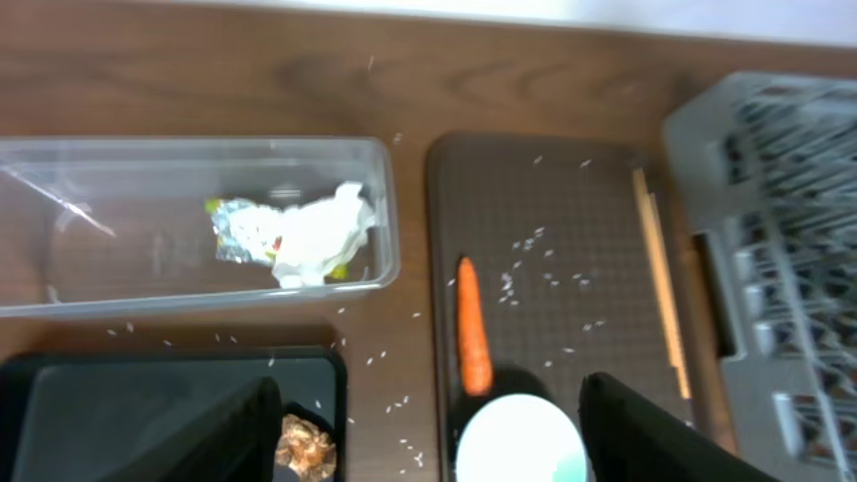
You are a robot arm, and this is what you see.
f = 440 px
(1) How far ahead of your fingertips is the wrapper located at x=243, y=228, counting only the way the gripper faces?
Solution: 297 millimetres.
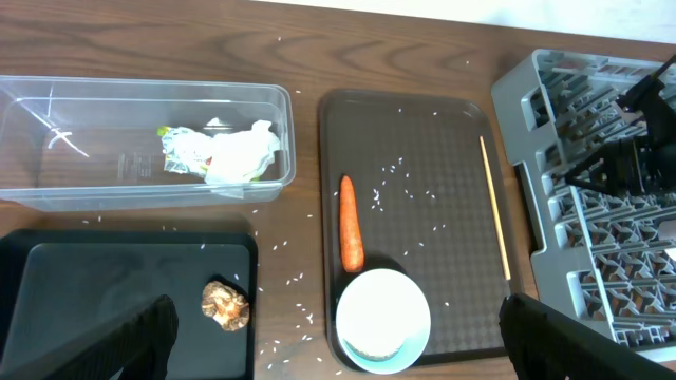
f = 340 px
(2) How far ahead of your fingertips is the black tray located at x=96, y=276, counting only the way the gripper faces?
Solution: 245 millimetres.
